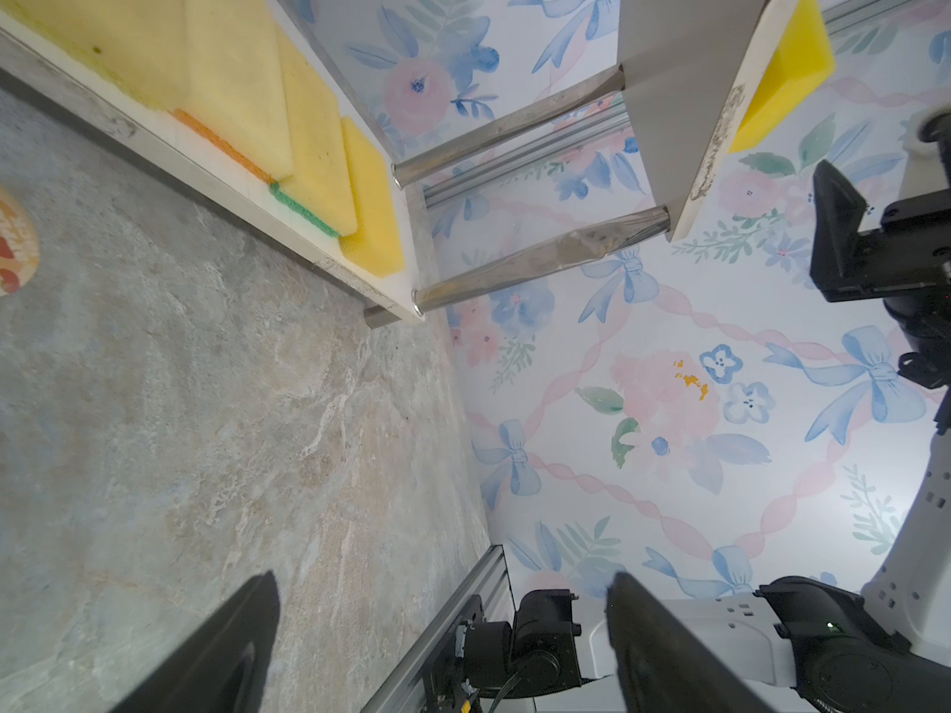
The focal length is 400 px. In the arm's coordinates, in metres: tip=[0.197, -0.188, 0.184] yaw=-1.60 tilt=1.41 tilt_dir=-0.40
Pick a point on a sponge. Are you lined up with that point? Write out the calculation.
Sponge: at (374, 248)
Going straight down, the gripper lands at: (1, 649)
Error right in the image ≈ 0.059 m
Error up in the image ≈ 0.261 m
Image right, in the arm's axes = (cos(yaw), sin(yaw)) = (cos(-1.60), sin(-1.60)) = (-0.029, -1.000)
Image up, in the arm's axes = (-sin(yaw), cos(yaw)) = (1.000, -0.029)
Move = error right × image right + error up × image up = 0.059 × (-0.029, -1.000) + 0.261 × (1.000, -0.029) = (0.259, -0.067) m
New position = tip + move = (0.197, -0.188) + (0.259, -0.067) = (0.456, -0.255) m
Distance to move = √(0.259² + (-0.067)²) = 0.268 m
Lined up (within 0.02 m)? 0.268 ≥ 0.02, so no
